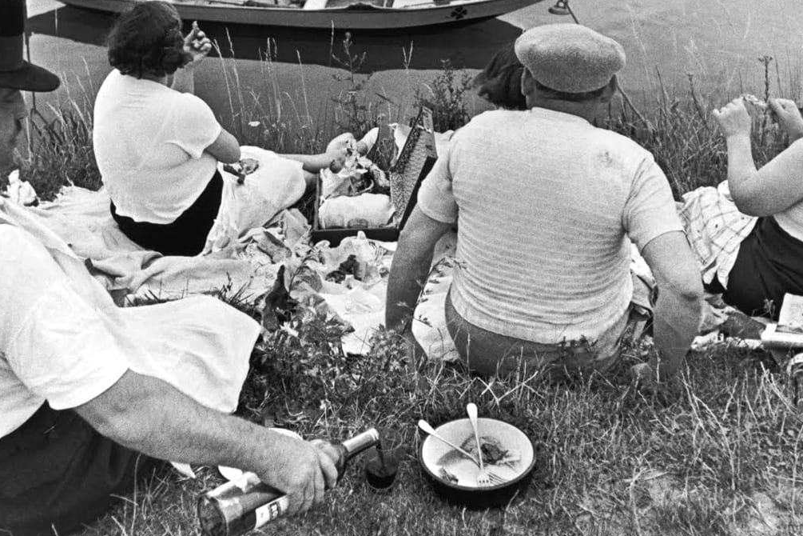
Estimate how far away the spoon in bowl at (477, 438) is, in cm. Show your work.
Edges: (470, 402), (483, 468)
True size ≈ 19.4 cm
Size in pixels = sqrt((483 - 470)^2 + (468 - 402)^2) = 67 px
Focal length ≈ 930 px
Distance = focal length * true size / size in pixels = 930 * 19.4 / 67 = 269.3 cm
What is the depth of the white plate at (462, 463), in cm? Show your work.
Edges: (420, 457), (534, 451)
True size ≈ 32.8 cm
Size in pixels = sqrt((534 - 420)^2 + (457 - 451)^2) = 114 px
Distance = focal length * true size / size in pixels = 930 * 32.8 / 114 = 267.6 cm
